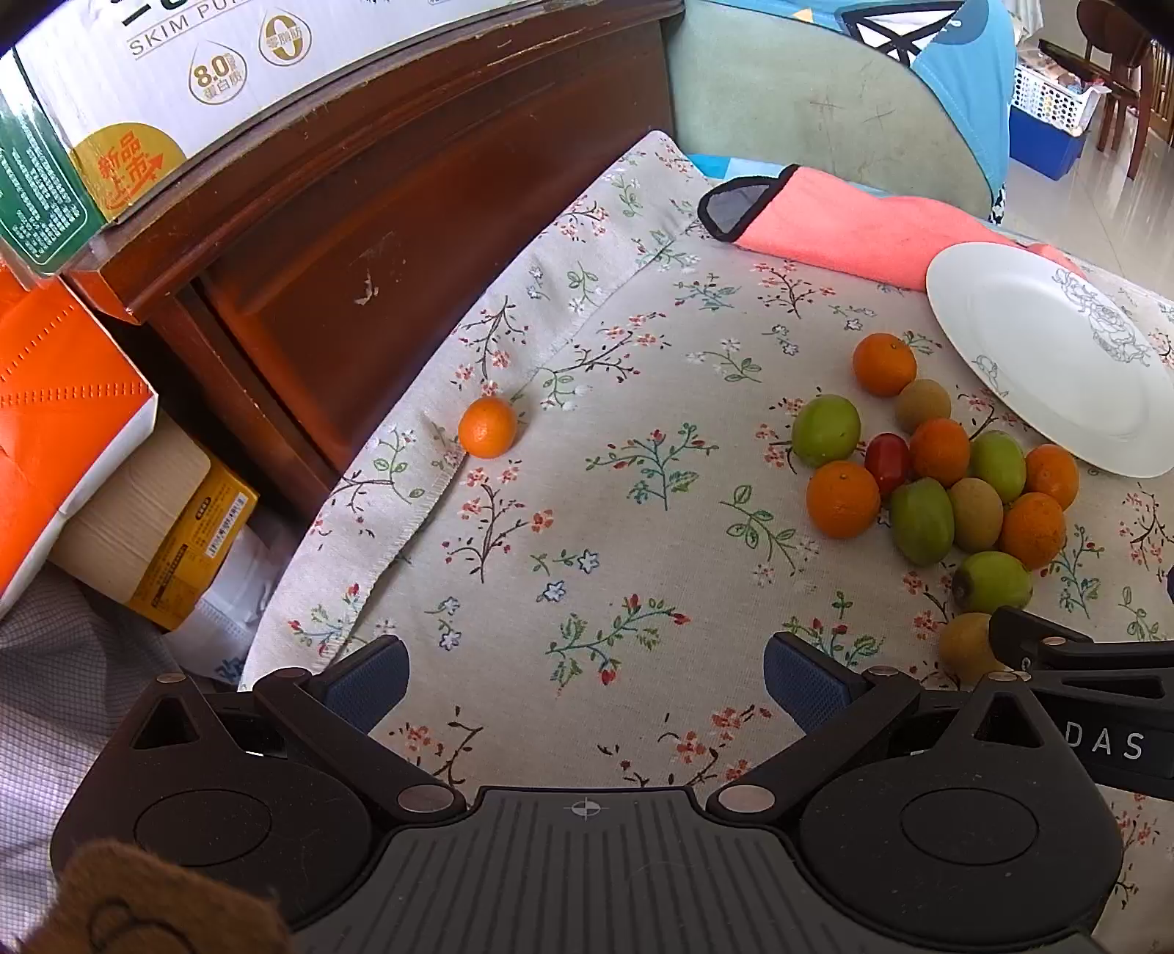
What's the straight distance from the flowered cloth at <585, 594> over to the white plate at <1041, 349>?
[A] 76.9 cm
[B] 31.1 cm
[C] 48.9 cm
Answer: [B] 31.1 cm
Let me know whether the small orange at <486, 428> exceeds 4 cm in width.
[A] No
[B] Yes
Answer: [A] No
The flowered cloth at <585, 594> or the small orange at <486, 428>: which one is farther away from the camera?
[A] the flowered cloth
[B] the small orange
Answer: [B] the small orange
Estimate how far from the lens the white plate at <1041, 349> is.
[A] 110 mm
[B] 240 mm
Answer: [B] 240 mm
